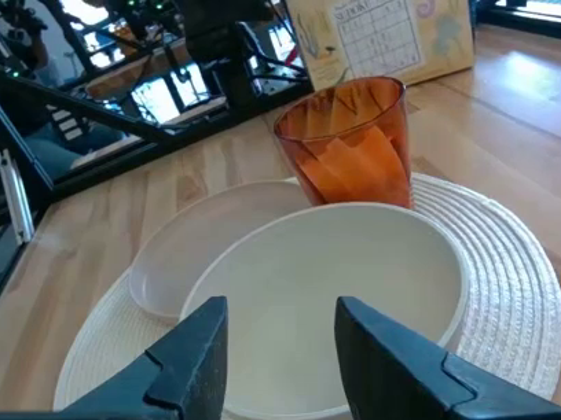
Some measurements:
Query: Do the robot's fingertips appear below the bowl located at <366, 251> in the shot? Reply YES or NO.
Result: YES
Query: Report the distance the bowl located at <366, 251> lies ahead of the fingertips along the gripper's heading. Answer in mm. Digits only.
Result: 164
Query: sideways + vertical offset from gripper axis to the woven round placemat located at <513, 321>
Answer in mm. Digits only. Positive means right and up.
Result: [140, -73]
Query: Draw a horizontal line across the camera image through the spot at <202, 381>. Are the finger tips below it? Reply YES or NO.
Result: NO
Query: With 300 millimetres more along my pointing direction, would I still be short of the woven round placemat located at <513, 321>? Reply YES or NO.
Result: NO
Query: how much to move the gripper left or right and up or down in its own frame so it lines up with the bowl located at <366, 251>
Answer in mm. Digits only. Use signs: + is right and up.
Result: [62, -44]
